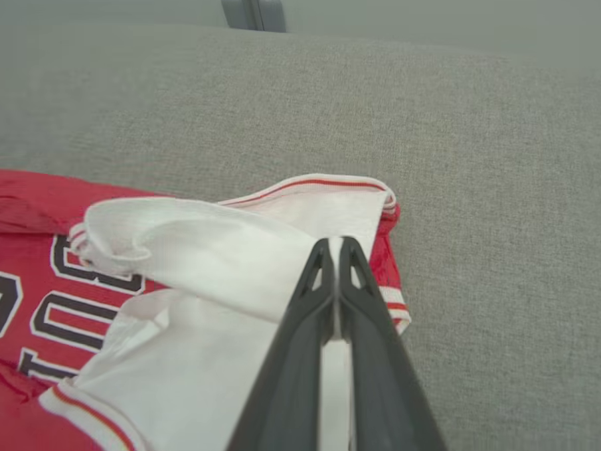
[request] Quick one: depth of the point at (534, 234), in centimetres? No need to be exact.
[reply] 19 centimetres
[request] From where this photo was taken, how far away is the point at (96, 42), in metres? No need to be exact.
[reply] 0.31 metres
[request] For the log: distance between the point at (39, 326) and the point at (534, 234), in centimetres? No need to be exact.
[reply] 29 centimetres
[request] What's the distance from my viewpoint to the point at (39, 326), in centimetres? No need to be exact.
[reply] 19 centimetres
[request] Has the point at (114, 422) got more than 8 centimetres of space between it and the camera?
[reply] Yes
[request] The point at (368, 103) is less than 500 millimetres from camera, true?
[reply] Yes
